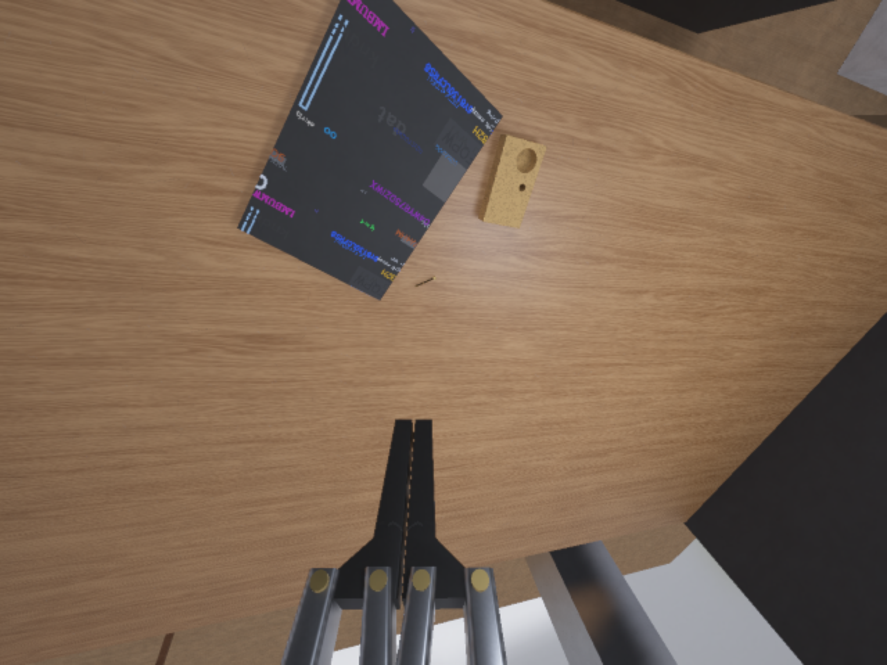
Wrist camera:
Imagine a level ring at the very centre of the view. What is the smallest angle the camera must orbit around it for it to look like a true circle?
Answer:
about 36 degrees
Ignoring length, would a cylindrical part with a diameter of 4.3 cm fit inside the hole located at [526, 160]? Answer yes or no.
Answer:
no
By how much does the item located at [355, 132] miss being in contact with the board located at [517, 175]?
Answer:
about 1.1 cm
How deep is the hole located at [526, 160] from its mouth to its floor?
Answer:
about 1.3 cm
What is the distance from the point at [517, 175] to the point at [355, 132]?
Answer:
about 17.0 cm
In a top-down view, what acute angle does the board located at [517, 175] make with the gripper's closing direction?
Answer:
about 77 degrees
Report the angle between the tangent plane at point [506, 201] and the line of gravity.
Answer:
about 90 degrees
